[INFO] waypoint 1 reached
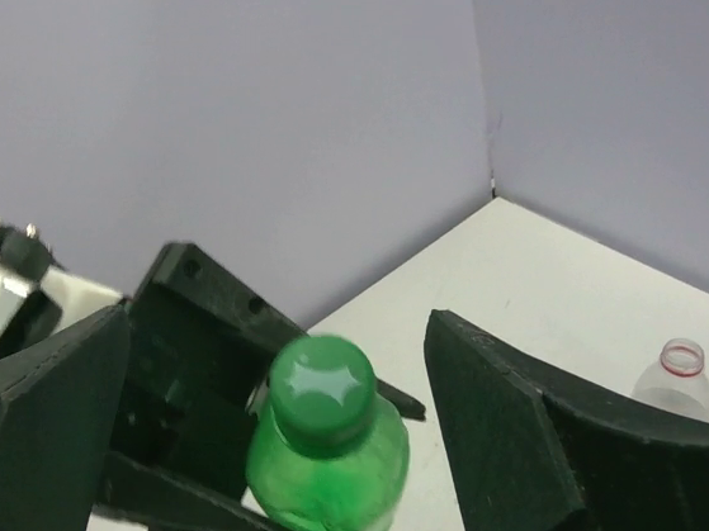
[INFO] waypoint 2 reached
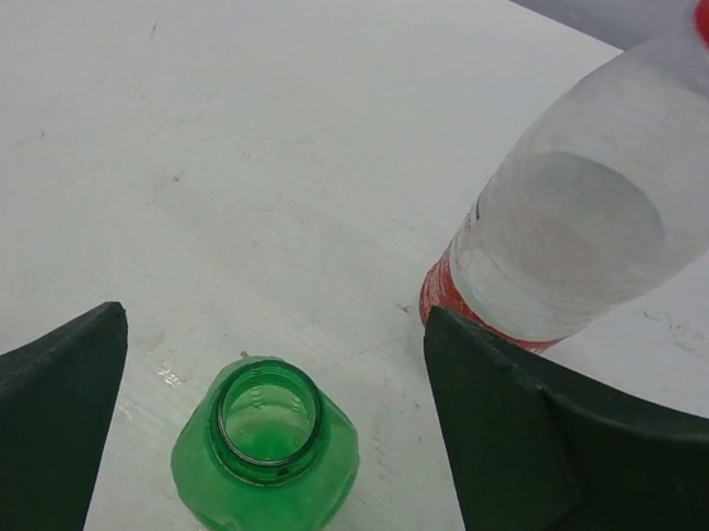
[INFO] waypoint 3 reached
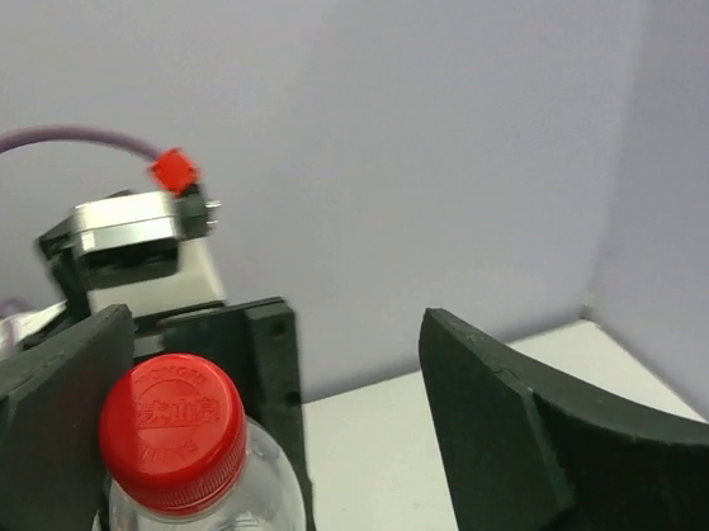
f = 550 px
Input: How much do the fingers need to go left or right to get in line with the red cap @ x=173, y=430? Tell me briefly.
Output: Around 2.1 cm left.
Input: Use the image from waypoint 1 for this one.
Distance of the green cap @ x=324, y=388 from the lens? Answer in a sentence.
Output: That's 15.0 cm.
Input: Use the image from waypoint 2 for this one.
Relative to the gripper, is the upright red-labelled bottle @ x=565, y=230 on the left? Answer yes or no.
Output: no
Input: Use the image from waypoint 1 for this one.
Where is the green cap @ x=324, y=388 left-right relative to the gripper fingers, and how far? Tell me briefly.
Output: 1.3 cm right, more or less.
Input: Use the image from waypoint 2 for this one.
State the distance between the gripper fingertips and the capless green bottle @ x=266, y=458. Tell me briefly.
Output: About 3.7 cm.
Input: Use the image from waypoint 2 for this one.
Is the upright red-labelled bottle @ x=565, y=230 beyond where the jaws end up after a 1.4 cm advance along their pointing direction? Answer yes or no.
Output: yes
